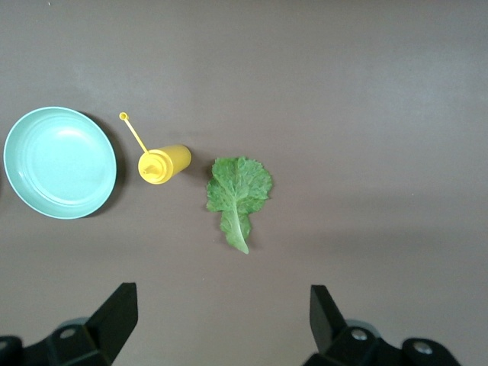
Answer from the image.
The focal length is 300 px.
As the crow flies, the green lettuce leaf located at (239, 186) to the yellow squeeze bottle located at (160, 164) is 17cm.
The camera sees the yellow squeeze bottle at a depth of 38cm.
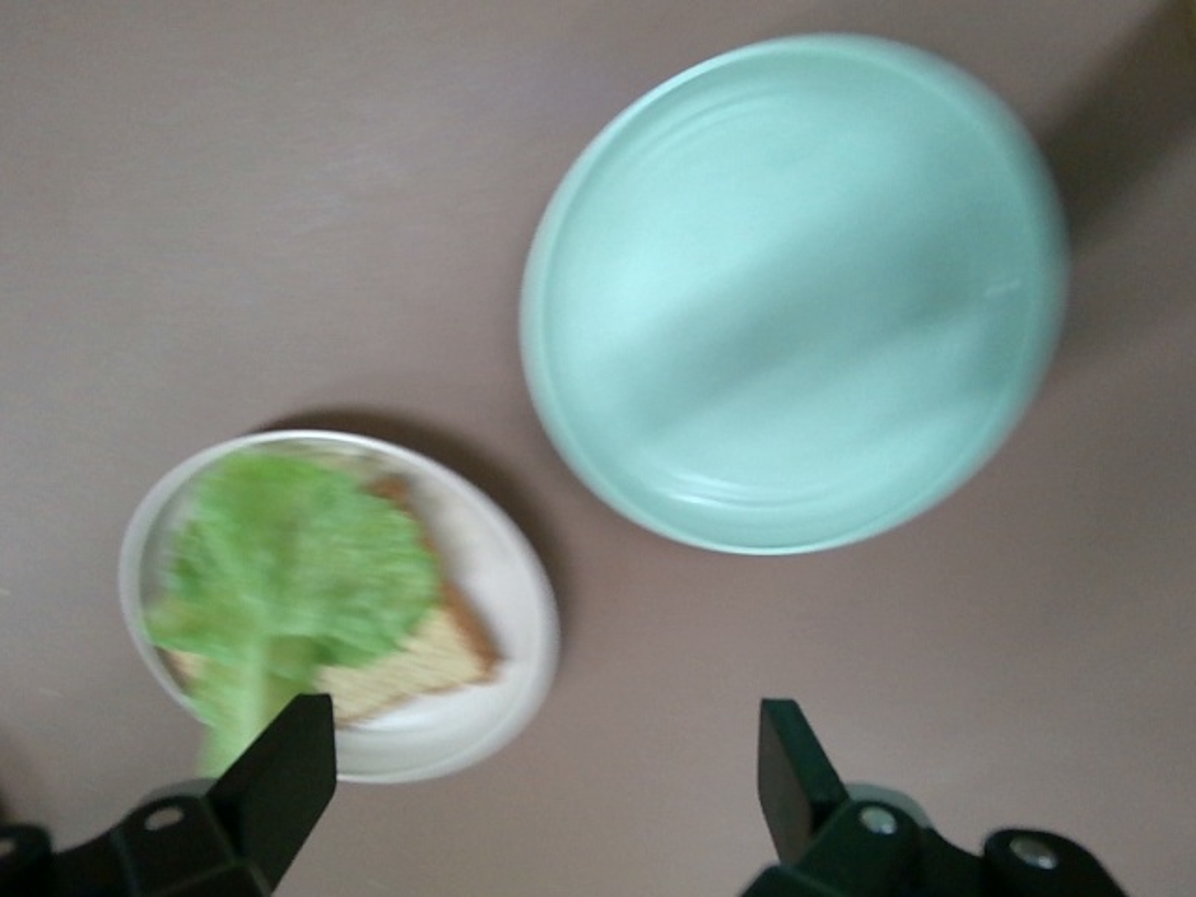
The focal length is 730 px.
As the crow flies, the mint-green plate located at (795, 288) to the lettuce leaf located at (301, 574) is 24cm.
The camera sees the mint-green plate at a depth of 29cm.
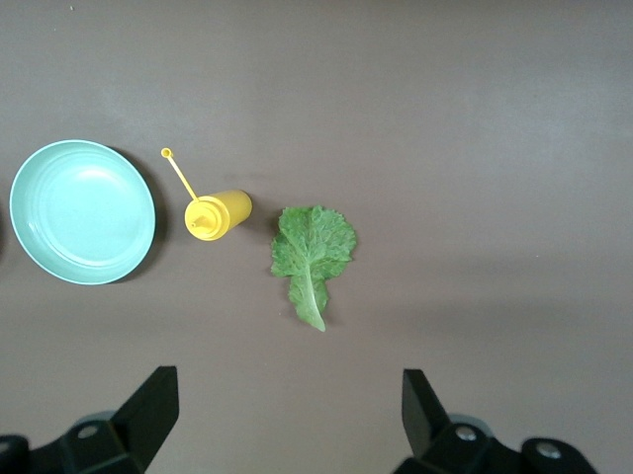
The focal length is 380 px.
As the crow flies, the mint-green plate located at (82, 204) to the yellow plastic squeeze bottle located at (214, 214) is 27cm.
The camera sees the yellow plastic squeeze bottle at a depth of 39cm.
